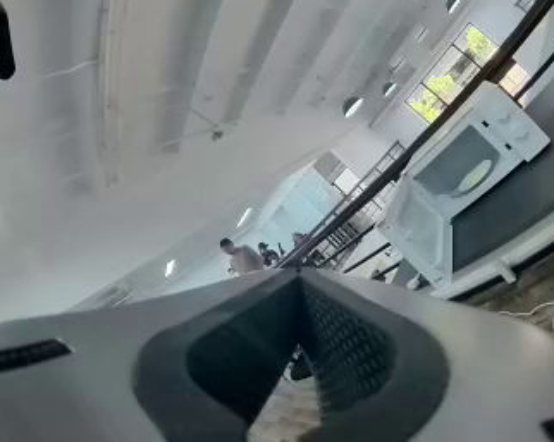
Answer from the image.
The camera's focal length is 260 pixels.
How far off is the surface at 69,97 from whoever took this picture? 2.11 m.
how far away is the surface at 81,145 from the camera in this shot 2.76 m.
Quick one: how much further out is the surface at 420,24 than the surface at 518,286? 4.01 m.
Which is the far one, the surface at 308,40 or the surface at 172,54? The surface at 308,40.
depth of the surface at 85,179 3.28 m.
